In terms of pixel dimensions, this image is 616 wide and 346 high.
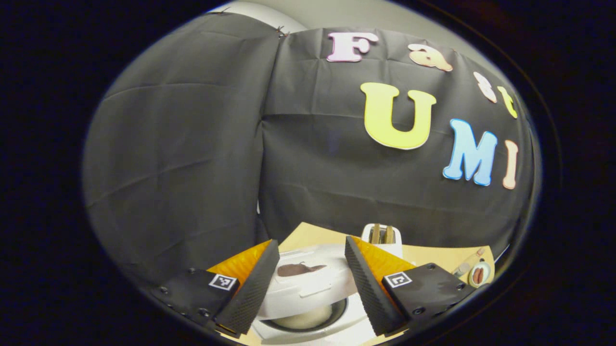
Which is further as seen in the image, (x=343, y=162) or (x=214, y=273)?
(x=343, y=162)

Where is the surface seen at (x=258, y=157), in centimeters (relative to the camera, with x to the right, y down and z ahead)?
(-26.6, -10.7, 77.7)

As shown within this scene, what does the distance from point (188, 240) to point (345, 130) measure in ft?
3.172

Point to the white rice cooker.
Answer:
(308, 307)

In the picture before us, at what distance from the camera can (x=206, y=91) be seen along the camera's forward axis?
0.458 meters

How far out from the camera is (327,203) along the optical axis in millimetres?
761

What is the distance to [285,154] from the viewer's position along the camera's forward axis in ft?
2.562

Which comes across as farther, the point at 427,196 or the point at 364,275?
the point at 427,196

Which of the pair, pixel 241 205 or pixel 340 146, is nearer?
pixel 340 146

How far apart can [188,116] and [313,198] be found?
0.740 metres

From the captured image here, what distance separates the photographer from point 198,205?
55.9cm

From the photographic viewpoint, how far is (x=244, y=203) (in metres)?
0.760

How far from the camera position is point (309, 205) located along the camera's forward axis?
0.803 m

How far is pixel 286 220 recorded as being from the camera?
88.9 cm

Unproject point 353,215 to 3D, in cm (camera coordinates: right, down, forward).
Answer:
(22.7, 23.0, 72.3)

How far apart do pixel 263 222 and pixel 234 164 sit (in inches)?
19.99

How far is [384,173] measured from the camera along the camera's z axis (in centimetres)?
62.1

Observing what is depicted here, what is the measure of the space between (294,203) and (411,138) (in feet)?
2.300
